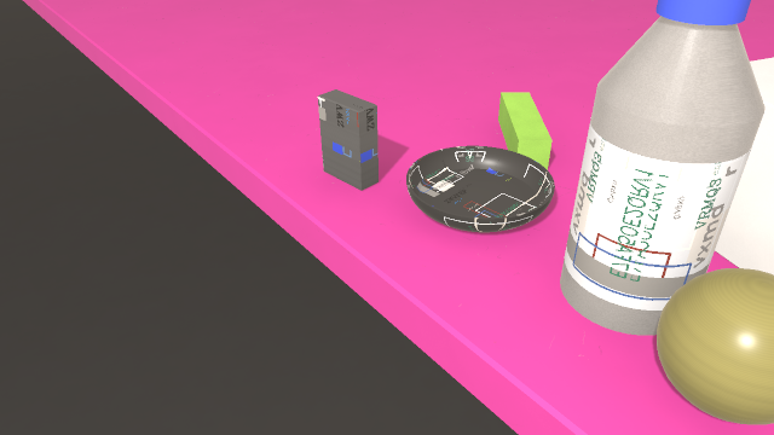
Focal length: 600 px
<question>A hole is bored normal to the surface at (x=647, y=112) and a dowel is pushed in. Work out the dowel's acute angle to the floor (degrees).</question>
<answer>30</answer>
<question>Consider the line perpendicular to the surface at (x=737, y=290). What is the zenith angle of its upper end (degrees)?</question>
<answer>21</answer>
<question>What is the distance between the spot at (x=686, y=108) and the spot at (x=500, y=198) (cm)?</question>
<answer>15.2</answer>
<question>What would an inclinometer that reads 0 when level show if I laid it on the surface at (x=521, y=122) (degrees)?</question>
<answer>0</answer>
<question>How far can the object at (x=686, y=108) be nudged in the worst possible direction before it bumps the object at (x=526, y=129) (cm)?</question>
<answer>9.1</answer>
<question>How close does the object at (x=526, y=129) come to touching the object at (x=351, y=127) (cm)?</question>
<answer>9.1</answer>
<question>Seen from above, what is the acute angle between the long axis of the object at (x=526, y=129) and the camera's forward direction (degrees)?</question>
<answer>2</answer>
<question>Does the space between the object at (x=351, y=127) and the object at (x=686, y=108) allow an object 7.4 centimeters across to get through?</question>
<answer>Yes.</answer>
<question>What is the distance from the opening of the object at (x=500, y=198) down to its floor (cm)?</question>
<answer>1.3</answer>
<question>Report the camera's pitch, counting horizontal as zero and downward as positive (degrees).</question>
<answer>33</answer>
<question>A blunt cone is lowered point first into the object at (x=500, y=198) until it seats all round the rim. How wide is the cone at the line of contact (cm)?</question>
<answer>8.4</answer>
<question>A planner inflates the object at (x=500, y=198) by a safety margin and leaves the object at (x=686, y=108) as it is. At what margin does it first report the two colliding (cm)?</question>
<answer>2.9</answer>
